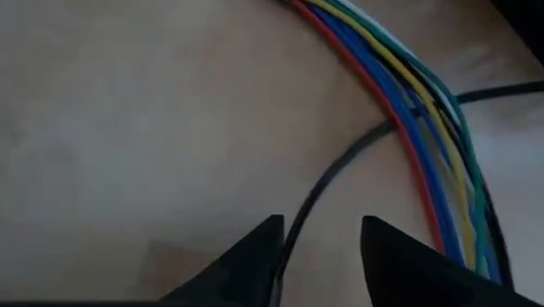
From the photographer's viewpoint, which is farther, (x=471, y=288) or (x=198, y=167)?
(x=198, y=167)

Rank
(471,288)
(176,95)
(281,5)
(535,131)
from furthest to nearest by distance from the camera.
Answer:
(535,131) → (281,5) → (176,95) → (471,288)

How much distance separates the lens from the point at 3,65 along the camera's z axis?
10.7 cm

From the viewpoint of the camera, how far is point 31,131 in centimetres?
10.4

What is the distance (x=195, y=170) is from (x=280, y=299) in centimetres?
5.2

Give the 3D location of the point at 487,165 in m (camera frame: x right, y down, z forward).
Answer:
(0.105, 0.006, 0.164)

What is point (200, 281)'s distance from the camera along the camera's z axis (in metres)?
0.07

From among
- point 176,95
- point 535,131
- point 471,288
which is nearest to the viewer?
point 471,288

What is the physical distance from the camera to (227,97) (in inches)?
5.04

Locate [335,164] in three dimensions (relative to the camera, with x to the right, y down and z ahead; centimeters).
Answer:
(2.5, 0.4, 13.5)

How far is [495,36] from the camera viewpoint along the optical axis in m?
0.19

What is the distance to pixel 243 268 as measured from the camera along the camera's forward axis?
6.9 centimetres

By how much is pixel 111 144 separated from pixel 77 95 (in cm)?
1.8

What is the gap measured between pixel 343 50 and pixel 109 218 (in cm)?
11.0

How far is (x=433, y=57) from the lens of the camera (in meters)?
0.17

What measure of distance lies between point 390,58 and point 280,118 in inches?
2.24

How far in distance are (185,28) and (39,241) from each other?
8.3cm

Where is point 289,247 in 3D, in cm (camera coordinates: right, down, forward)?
(0.6, 3.3, 12.1)

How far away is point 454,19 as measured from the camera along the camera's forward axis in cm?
18.3

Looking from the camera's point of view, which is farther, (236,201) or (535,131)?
(535,131)

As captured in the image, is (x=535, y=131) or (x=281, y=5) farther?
(x=535, y=131)

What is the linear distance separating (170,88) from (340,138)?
0.07 m

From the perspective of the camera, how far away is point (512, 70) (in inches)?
7.40
